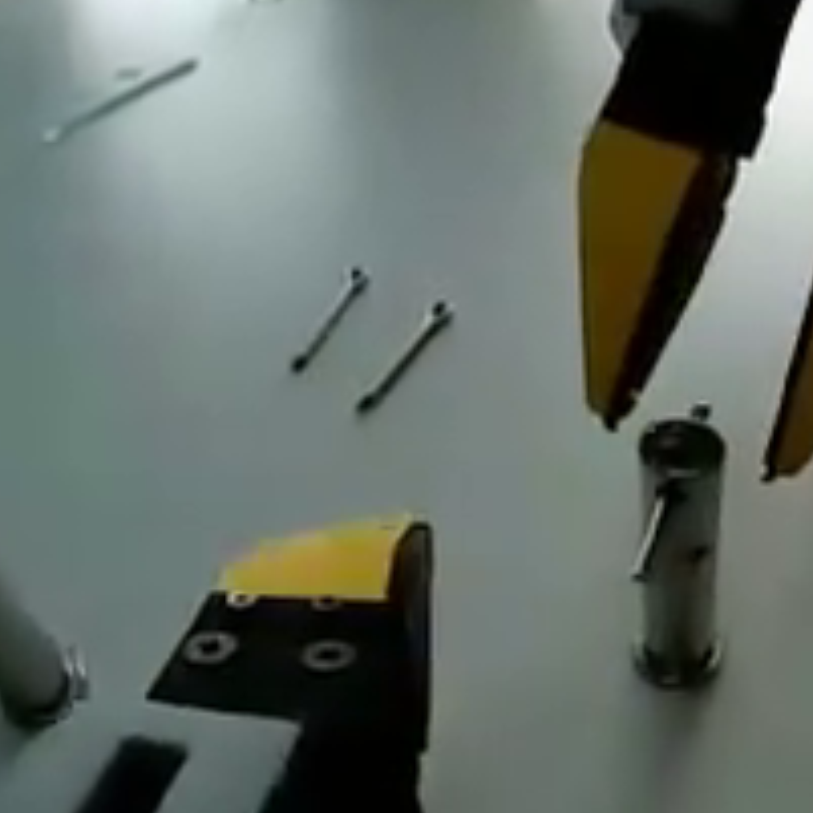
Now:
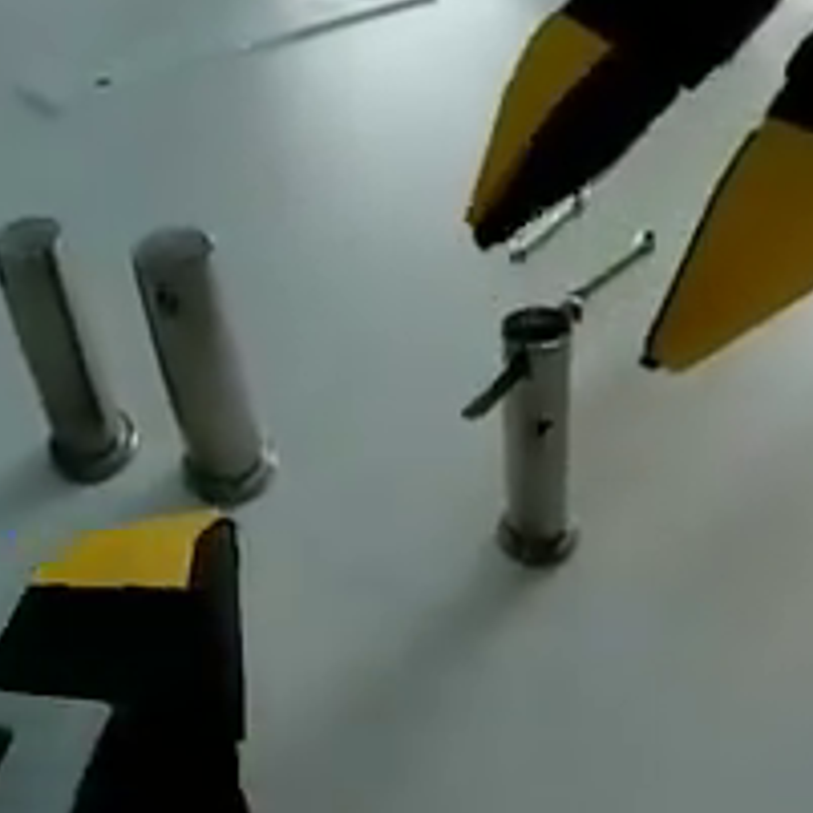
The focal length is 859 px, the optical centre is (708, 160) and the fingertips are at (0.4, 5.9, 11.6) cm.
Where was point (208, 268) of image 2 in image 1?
out of view
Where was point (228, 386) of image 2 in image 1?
[4, 610]
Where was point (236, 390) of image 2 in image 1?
[14, 612]
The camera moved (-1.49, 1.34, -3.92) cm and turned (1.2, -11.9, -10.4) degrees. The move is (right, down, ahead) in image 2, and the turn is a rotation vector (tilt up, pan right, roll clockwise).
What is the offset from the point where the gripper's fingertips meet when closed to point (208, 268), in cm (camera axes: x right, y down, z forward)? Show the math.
Match in image 1: out of view, so can't triangulate
Estimated depth ≈ 15.8 cm
Right of the camera ≈ -10.6 cm
Down from the camera ≈ 2.3 cm
From the fingertips = (right, down, depth) − fingertips = (-10.6, 2.3, 15.8) − (0.4, 5.9, 11.6) = (-11.0, -3.6, 4.2) cm
Is that point where the fingertips would close? no
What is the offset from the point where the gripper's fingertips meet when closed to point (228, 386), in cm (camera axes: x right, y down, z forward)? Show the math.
Match in image 1: (4, 610)
Lens distortion: too large to triangulate
Estimated depth ≈ 16.7 cm
Right of the camera ≈ -10.8 cm
Down from the camera ≈ 5.1 cm
From the fingertips = (right, down, depth) − fingertips = (-10.8, 5.1, 16.7) − (0.4, 5.9, 11.6) = (-11.2, -0.8, 5.1) cm
Is that point where the fingertips would close? no
